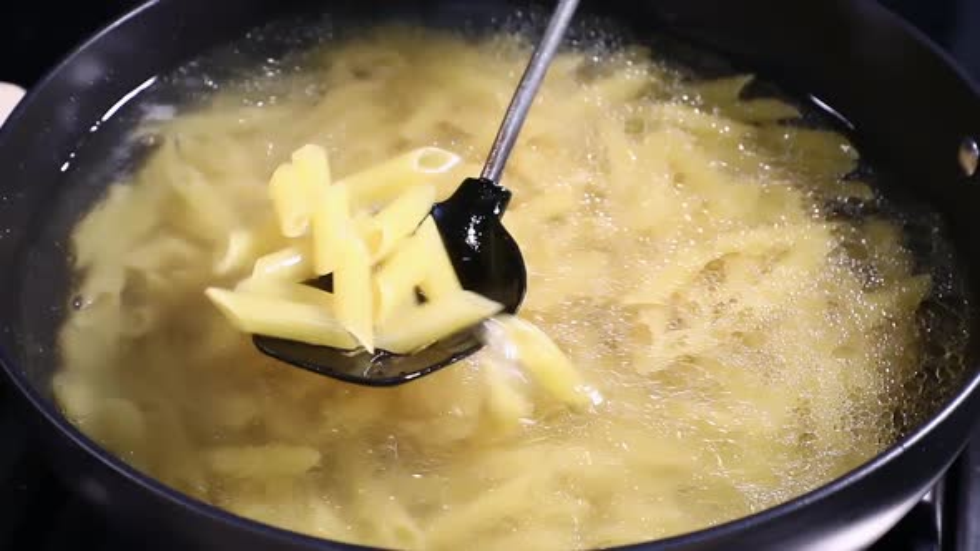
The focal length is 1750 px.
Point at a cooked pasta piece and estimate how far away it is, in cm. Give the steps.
Location: (281, 319)
Opposite edges: (208, 297), (356, 341)
Span in the image = √((356 - 208)² + (341 - 297)²) = 154 px
Physical span ≈ 4.8 cm
Depth = focal length · physical span / span in the image = 1750 · 4.8 / 154 = 54.5 cm
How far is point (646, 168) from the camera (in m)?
0.630
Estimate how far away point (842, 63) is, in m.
0.658
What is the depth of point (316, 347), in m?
0.553
